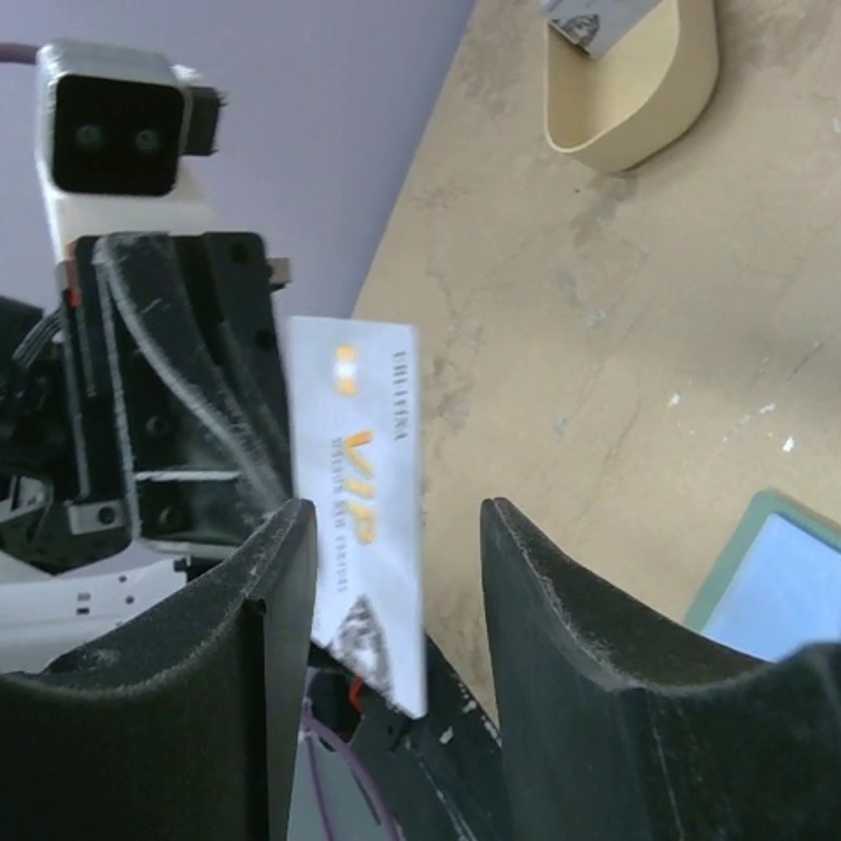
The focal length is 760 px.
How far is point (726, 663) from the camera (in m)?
0.070
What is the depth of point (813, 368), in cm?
34.4
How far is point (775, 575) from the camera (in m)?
0.329
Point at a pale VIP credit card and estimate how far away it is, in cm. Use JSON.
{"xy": [351, 358], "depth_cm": 17.0}
